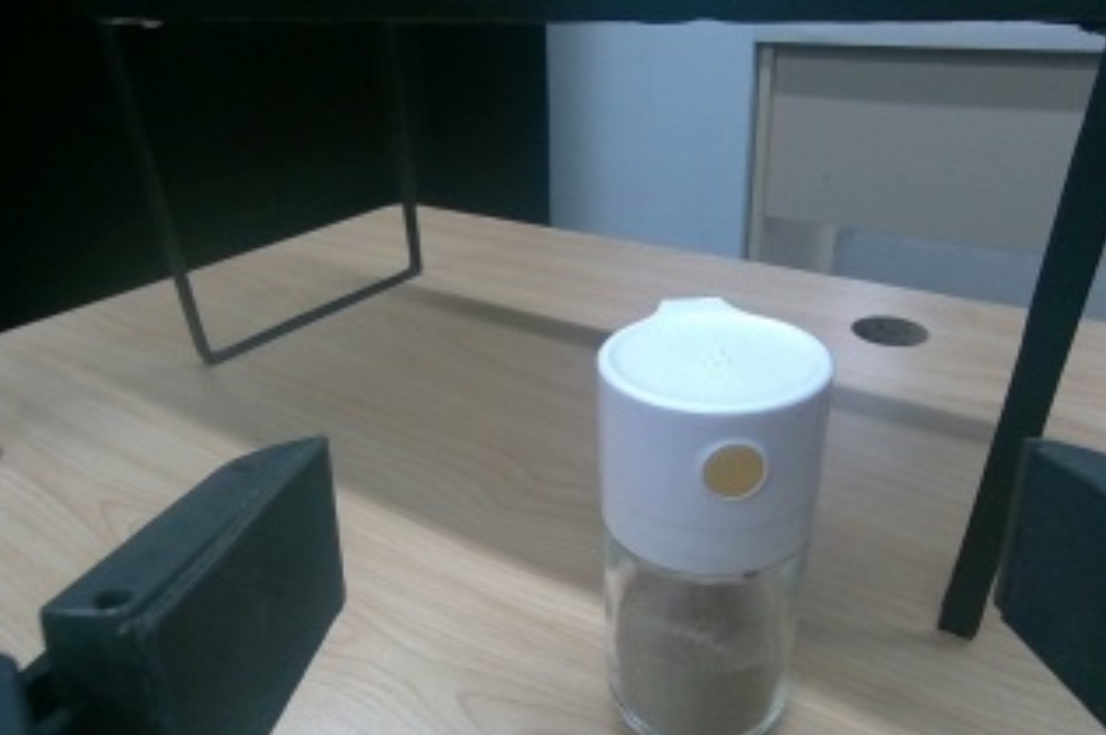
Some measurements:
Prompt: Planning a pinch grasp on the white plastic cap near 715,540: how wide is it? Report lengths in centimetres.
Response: 6.6

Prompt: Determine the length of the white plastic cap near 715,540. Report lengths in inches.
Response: 3.8

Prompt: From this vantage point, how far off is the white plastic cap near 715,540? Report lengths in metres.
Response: 0.235

